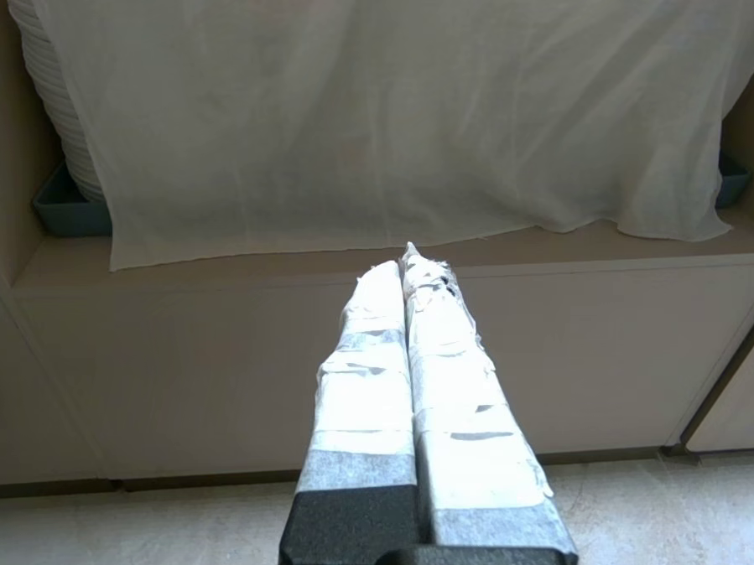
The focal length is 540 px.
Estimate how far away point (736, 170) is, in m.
0.578
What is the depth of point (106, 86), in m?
0.482
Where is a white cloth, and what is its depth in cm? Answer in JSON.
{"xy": [342, 124], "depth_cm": 51.8}
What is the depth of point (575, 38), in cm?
48.2
